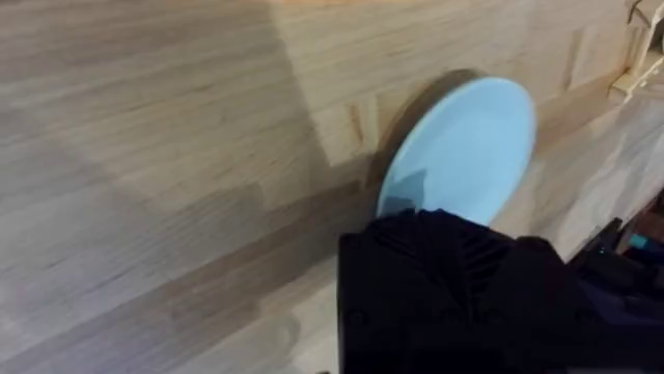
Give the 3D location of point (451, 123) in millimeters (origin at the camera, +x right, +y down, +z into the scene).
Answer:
(63, -35, 193)

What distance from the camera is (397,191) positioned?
0.630 ft

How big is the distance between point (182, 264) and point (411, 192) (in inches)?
4.34

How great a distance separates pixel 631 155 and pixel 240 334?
0.558 metres

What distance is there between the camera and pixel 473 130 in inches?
7.57

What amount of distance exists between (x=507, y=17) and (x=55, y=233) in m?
0.220

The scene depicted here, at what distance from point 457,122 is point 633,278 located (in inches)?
18.94

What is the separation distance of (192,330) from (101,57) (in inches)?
4.29

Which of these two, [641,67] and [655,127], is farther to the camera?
[655,127]

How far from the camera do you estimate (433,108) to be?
0.177 metres

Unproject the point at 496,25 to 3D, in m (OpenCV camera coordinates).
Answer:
(0.087, -0.086, 0.196)

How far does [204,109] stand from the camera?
12.0 cm

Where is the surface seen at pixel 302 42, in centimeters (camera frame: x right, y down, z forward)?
(-0.9, -5.2, 13.1)

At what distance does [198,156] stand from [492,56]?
0.544 feet

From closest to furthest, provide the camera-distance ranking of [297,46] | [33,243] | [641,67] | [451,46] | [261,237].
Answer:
[33,243], [297,46], [261,237], [451,46], [641,67]

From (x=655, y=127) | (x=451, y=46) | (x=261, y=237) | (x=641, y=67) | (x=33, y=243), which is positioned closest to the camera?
(x=33, y=243)

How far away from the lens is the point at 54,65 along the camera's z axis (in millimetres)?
92

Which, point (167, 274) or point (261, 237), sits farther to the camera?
point (261, 237)

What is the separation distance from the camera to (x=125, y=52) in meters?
0.100

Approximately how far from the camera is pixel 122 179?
0.372ft

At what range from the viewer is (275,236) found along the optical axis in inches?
6.40

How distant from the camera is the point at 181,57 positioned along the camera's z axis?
0.359ft
